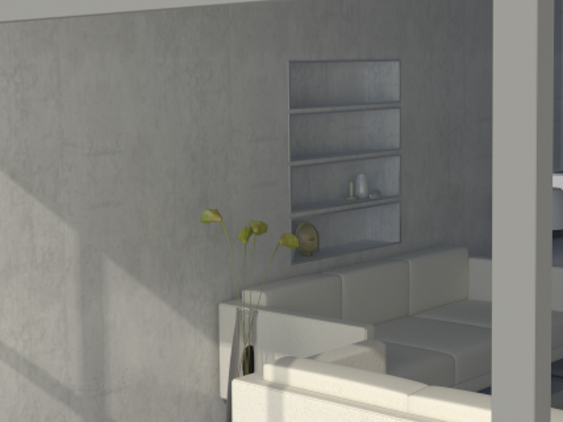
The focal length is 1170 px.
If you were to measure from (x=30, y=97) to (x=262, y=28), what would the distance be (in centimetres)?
141

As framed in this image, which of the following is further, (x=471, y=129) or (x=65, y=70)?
(x=471, y=129)

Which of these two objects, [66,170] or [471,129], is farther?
[471,129]

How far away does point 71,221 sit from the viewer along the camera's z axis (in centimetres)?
461

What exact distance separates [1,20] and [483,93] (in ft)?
17.9

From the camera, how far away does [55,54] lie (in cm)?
449

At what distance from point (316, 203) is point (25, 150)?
6.76 feet

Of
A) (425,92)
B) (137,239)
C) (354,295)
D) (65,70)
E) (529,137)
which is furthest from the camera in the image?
(425,92)

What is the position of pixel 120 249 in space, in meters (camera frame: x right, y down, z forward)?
(-0.67, 0.16, 4.83)

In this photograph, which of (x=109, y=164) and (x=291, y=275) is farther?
(x=291, y=275)

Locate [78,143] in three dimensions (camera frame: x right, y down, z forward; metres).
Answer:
(-0.81, -0.27, 4.61)

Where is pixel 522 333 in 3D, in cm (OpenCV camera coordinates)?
(25, 13, 127)

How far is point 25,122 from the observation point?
14.4 feet

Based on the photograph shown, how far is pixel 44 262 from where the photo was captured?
4514 millimetres

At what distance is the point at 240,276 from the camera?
5.43 metres

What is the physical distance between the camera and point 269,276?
559 cm

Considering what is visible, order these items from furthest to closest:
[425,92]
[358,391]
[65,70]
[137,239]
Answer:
[425,92] → [137,239] → [65,70] → [358,391]

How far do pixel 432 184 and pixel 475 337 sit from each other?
50.4 inches

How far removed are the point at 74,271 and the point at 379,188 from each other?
90.7 inches

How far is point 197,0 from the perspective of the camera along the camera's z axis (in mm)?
1512

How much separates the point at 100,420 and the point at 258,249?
1175 mm

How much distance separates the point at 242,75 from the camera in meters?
5.35

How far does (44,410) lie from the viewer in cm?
457
